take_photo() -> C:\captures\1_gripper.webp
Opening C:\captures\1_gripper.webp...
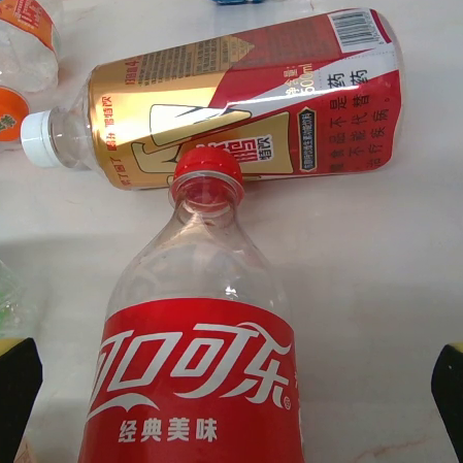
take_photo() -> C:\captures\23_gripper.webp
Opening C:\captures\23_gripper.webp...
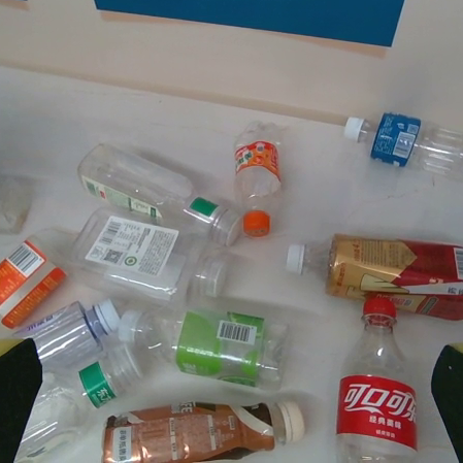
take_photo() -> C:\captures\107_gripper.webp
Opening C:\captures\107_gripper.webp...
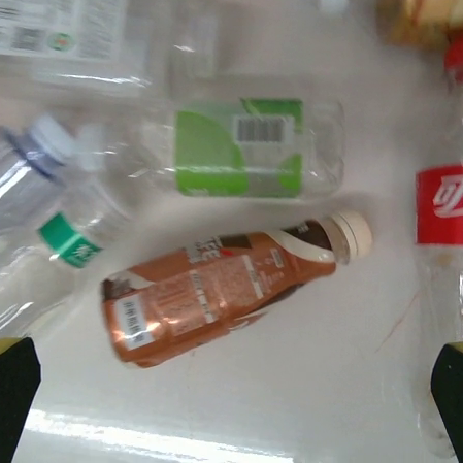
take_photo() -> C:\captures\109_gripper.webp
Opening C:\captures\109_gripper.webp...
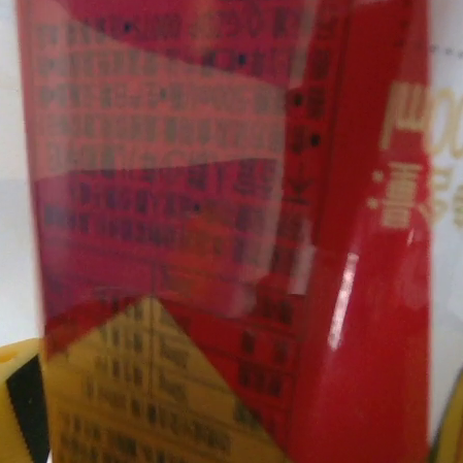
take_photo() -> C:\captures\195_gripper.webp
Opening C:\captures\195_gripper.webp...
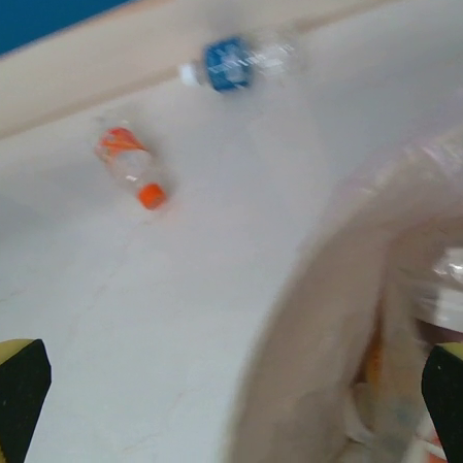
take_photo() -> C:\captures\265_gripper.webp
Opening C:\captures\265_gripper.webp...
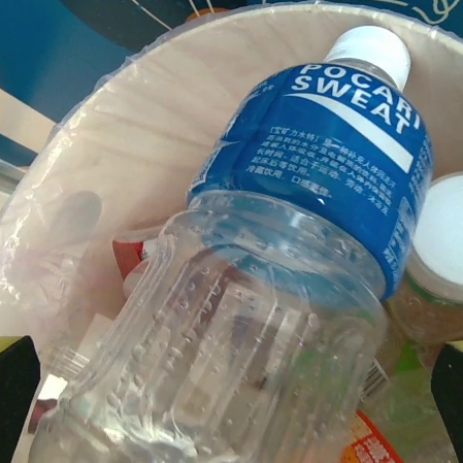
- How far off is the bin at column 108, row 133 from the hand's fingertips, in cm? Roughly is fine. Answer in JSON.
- {"estimate_cm": 17}
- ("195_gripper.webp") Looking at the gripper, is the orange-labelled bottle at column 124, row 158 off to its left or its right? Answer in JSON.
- {"estimate": "left"}
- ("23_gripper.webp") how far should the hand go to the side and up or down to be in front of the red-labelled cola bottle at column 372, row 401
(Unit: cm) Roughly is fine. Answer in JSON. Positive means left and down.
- {"left_cm": -11, "down_cm": 20}
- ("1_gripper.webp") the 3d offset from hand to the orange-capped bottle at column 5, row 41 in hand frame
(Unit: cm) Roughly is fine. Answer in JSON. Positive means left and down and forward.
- {"left_cm": 15, "down_cm": -6, "forward_cm": 21}
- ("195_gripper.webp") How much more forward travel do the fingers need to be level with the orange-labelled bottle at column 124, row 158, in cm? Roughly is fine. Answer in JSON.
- {"estimate_cm": 41}
